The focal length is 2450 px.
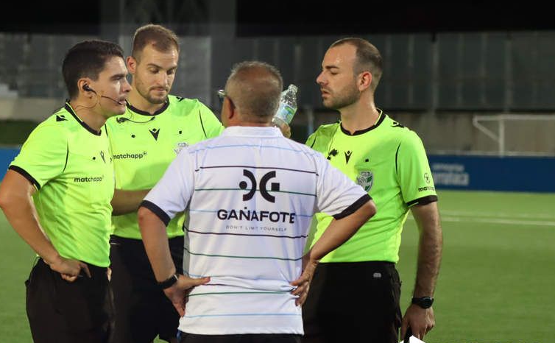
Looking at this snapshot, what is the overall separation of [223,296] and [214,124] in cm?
465

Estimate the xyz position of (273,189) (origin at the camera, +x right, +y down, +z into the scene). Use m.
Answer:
(-0.02, 0.07, 9.37)

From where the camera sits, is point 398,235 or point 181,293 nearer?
point 181,293

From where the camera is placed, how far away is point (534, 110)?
7987 centimetres

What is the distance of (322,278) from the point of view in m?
12.1

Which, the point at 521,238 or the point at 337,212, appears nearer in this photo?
the point at 337,212

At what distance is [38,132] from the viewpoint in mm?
11088

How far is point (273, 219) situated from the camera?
370 inches

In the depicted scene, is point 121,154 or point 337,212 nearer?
point 337,212

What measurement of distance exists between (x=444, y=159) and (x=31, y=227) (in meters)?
52.2

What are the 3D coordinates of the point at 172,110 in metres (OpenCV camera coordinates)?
(-0.59, -0.34, 13.84)

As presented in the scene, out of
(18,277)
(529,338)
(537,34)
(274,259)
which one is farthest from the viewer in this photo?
(537,34)

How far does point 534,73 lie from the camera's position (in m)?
79.6

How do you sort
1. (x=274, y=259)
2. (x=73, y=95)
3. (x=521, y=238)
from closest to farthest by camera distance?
(x=274, y=259)
(x=73, y=95)
(x=521, y=238)

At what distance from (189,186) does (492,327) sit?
12400 millimetres

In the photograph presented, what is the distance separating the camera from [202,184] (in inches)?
369

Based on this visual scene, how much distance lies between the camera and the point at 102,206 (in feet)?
37.6

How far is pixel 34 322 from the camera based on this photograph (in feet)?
36.8

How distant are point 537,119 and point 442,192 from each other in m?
17.6

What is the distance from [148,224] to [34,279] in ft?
6.29

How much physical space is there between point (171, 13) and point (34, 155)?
6937 centimetres

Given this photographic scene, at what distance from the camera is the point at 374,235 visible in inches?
475

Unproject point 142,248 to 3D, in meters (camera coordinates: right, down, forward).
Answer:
(-0.74, 0.42, 13.47)
